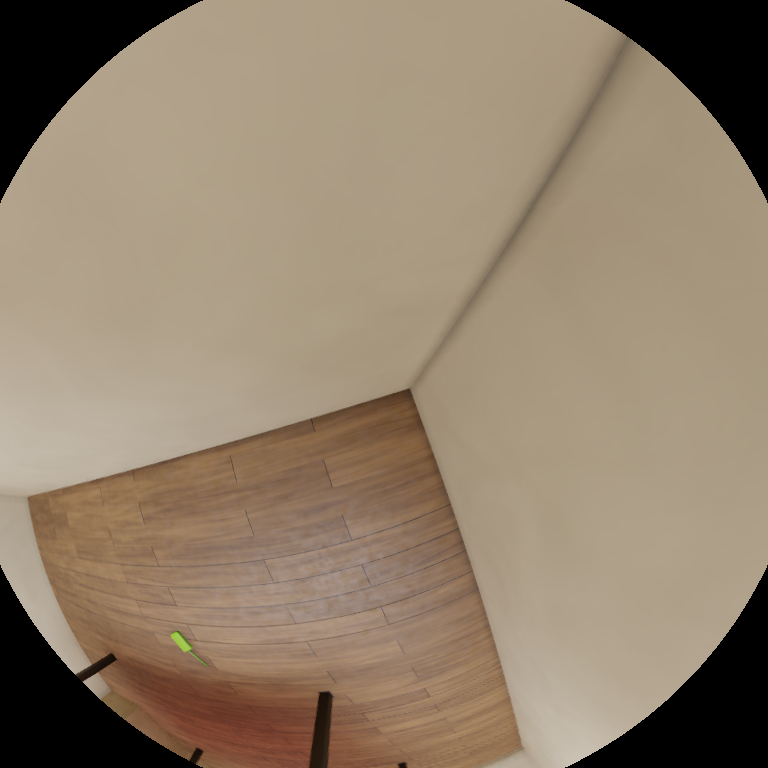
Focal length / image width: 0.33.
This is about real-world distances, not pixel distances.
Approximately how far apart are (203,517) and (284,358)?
980 millimetres

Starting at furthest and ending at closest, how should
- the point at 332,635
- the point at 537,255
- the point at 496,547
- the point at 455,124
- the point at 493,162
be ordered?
1. the point at 332,635
2. the point at 496,547
3. the point at 537,255
4. the point at 493,162
5. the point at 455,124

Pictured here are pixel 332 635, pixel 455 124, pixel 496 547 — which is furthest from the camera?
pixel 332 635

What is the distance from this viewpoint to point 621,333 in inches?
7.67

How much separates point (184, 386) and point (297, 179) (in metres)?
0.44

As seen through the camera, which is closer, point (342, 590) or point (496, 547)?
point (496, 547)

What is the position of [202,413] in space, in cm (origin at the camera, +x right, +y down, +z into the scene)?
(-47.9, 7.8, 55.5)

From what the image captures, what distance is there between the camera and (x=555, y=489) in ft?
1.18

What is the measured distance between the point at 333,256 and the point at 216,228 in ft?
0.45

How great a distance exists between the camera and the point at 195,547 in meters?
0.79

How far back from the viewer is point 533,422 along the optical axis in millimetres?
397

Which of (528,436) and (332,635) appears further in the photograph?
(332,635)

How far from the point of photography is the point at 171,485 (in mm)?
857

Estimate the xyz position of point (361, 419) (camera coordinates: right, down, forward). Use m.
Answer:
(-0.093, 0.147, 1.053)

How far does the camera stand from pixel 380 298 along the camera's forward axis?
1.263ft

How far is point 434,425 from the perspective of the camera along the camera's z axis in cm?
93.3

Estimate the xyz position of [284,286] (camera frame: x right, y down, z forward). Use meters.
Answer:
(-0.122, -0.120, 0.283)

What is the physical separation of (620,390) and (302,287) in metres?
0.41

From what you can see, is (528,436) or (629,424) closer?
(629,424)

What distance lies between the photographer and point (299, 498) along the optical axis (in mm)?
932

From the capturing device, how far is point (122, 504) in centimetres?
76.0

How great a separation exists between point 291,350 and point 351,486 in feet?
2.33

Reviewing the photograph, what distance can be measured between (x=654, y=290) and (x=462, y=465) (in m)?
0.72
